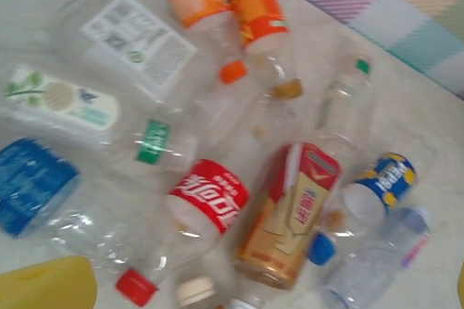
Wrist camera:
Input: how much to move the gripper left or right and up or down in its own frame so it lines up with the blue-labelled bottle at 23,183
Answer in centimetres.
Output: 17.0 cm to the left / 6.3 cm down.
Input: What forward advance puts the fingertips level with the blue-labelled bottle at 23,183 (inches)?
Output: 5.5 in.
